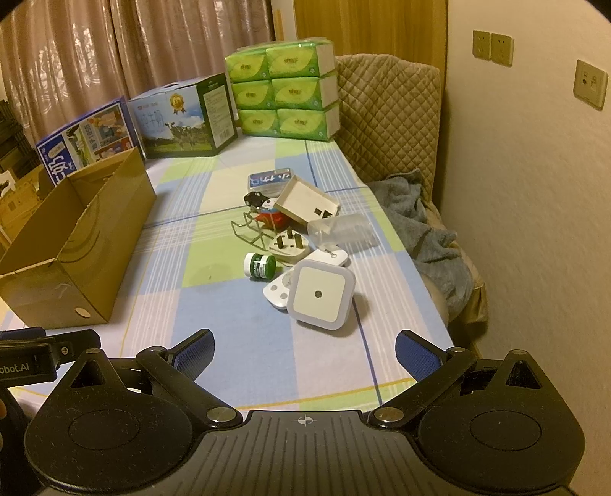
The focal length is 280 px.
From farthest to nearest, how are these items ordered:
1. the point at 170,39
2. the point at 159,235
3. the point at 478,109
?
the point at 170,39
the point at 478,109
the point at 159,235

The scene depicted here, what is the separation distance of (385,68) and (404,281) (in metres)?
0.703

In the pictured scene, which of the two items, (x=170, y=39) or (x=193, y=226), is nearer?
(x=193, y=226)

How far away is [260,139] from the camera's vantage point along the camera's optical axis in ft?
2.334

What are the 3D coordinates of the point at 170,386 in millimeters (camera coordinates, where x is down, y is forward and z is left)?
(33, 66, 36)

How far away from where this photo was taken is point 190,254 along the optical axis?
41.9cm

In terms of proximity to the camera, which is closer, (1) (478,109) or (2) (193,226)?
(2) (193,226)

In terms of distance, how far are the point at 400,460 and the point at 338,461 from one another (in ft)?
0.039

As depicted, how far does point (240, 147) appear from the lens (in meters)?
0.696

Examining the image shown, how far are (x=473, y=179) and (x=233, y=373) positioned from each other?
0.909 metres

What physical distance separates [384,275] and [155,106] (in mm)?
699

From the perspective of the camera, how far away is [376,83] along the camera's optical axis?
0.709 m

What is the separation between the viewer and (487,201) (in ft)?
2.478

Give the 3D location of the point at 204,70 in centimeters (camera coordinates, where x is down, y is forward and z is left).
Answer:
(-107.9, 124.8, 56.0)

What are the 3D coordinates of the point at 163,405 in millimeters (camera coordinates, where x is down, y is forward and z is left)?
(34, 56, 34)

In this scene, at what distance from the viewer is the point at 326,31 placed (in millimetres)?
621

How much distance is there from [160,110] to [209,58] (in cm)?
97.4

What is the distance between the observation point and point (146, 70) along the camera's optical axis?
114.2 cm

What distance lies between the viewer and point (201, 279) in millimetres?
378

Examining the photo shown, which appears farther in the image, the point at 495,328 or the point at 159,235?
the point at 495,328

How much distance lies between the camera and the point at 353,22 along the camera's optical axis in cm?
60.4

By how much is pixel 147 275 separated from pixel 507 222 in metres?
0.893

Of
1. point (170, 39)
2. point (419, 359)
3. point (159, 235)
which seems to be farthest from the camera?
point (170, 39)
